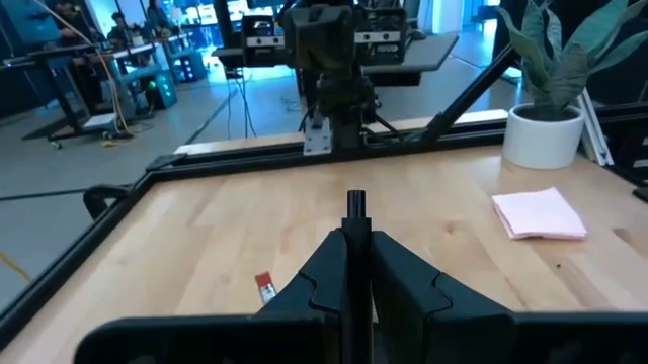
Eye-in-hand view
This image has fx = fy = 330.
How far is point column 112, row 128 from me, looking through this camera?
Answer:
roughly 3.60 metres
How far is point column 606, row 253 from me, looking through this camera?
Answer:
roughly 0.33 metres
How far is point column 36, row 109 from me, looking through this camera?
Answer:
roughly 4.43 metres
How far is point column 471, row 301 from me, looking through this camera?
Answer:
roughly 0.06 metres
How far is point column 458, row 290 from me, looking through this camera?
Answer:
roughly 0.07 metres
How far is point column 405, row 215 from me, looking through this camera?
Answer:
roughly 0.42 metres
